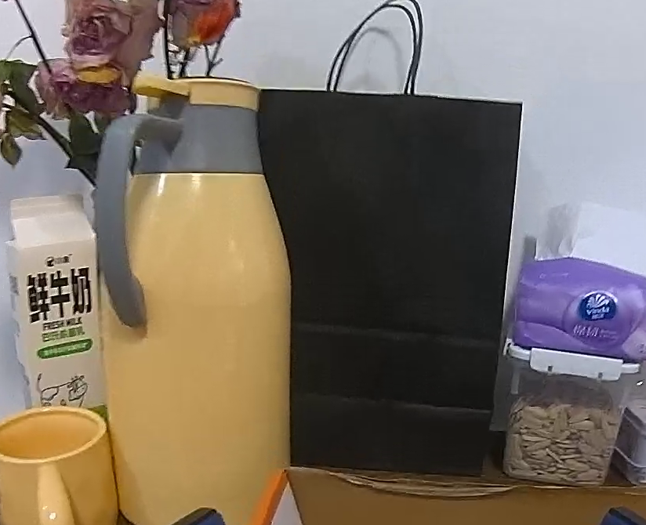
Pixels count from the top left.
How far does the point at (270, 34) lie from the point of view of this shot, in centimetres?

Its depth is about 58.2 centimetres.

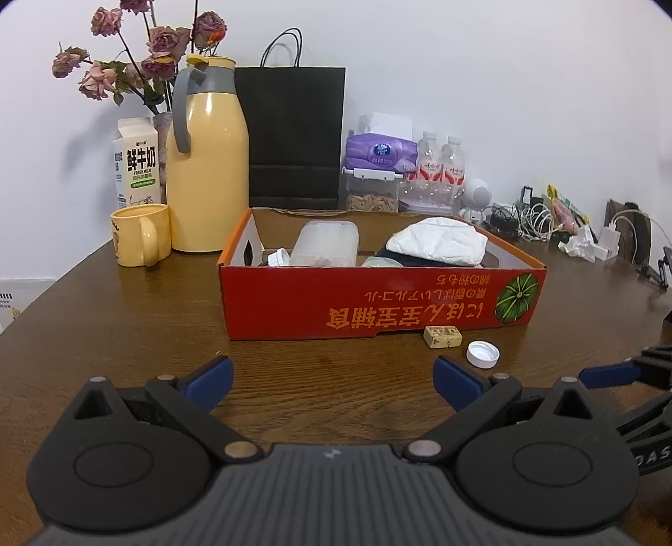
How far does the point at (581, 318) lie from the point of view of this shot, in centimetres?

Its depth is about 32.8 centimetres.

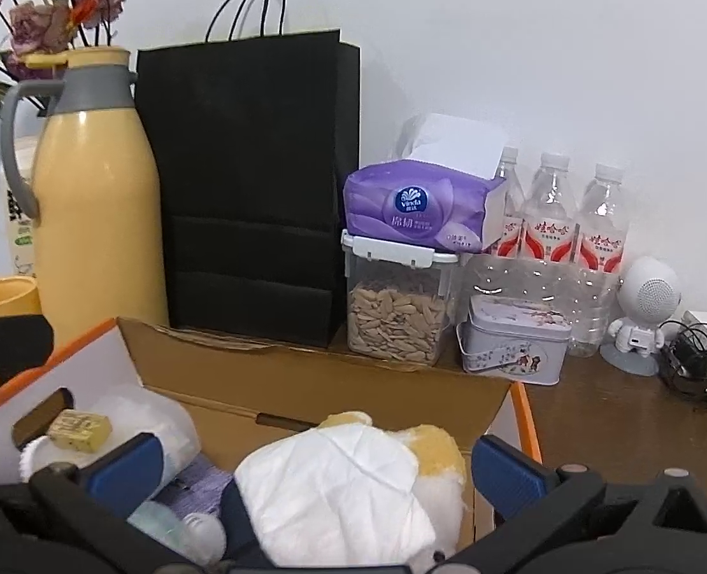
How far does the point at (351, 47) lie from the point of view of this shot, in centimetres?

Its depth is about 46.6 centimetres.

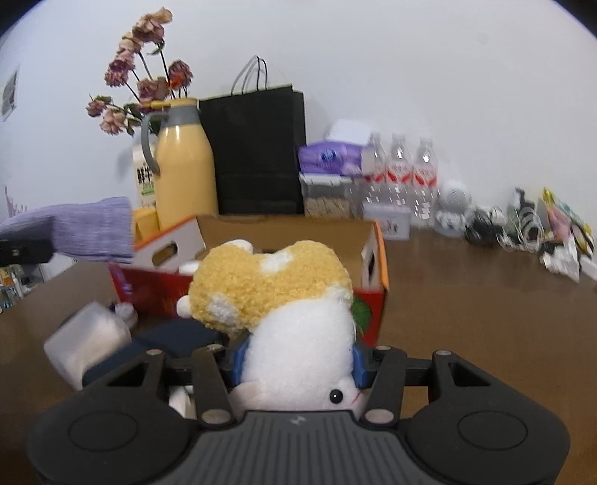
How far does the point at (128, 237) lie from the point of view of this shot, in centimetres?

Its depth is about 20.1 centimetres.

